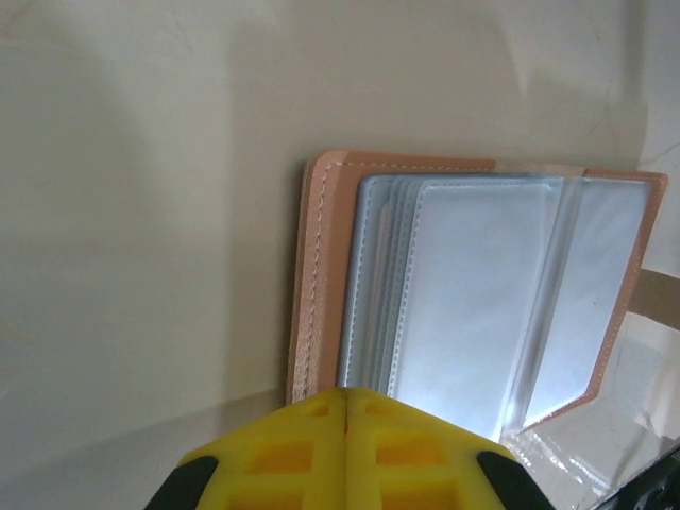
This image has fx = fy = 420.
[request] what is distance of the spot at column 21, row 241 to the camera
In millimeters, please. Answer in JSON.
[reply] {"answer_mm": 66}
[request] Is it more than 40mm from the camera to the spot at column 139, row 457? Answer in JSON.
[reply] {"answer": true}
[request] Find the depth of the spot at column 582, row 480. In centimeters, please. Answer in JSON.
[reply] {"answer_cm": 24.9}
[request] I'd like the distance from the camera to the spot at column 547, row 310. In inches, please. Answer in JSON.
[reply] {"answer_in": 5.5}
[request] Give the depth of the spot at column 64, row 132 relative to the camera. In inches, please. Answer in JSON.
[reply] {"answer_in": 2.5}
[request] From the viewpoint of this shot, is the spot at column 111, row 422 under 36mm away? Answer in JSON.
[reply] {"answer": false}
